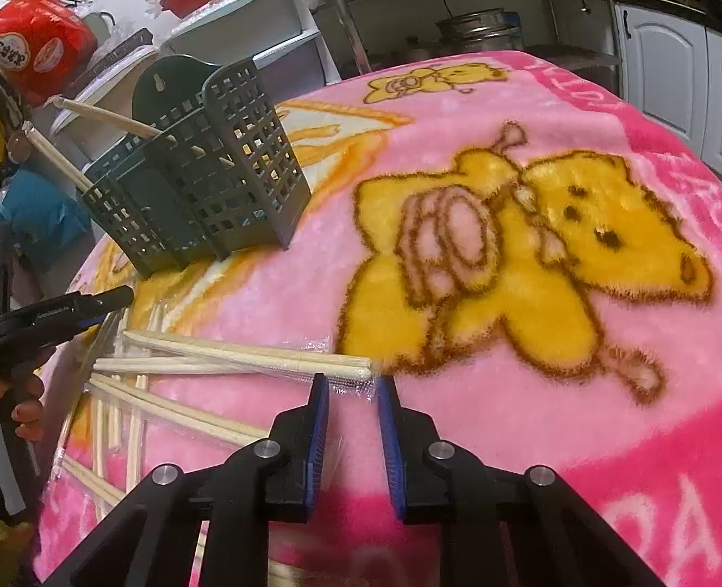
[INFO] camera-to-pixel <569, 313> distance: 12.1 centimeters
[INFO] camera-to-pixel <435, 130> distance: 25.2 centimeters
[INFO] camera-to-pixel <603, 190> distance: 15.9 centimeters
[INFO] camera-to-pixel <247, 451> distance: 7.4 centimeters
